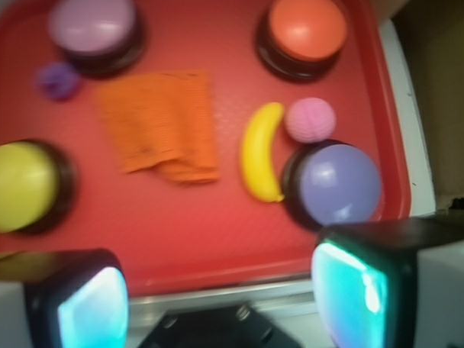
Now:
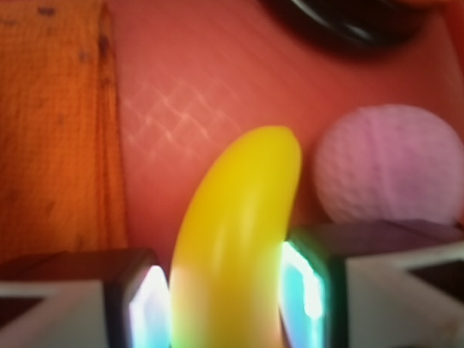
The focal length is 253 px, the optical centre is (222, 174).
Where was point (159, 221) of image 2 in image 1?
[228, 143]
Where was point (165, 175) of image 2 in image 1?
[230, 129]
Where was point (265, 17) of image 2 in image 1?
[267, 70]
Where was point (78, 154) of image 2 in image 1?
[205, 120]
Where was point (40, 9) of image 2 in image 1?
[188, 74]
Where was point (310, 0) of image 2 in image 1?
[282, 65]
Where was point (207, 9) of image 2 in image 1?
[244, 69]
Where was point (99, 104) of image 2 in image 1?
[211, 105]
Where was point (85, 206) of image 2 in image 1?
[207, 135]
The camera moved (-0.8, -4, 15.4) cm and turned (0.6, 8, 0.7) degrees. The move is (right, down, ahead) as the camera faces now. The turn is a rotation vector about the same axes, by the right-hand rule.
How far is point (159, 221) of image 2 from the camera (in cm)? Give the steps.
Same point in image 1: (228, 143)
Lens distortion: small
Corrected for the turn = (228, 143) rotated by (-0.6, -8, -0.7) degrees = (192, 146)
Shift in y = 146 - 221 = -75 px
Pixels from centre = 146 - 174 = -28 px
Depth = (focal length · move down - pixels from centre · move ahead) / shift = (253 · (-4) - (-28) · 15.4) / (-75) = (-1012 - (-431.2)) / (-75) = -580.8 / (-75) = 7.7 cm
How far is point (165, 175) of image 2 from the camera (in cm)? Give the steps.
Same point in image 1: (230, 129)
Lens distortion: small
Corrected for the turn = (230, 129) rotated by (-0.6, -8, -0.7) degrees = (194, 132)
Shift in y = 132 - 175 = -43 px
Pixels from centre = 132 - 174 = -42 px
Depth = (focal length · move down - pixels from centre · move ahead) / shift = (253 · (-4) - (-42) · 15.4) / (-43) = (-1012 - (-646.8)) / (-43) = -365.2 / (-43) = 8.5 cm
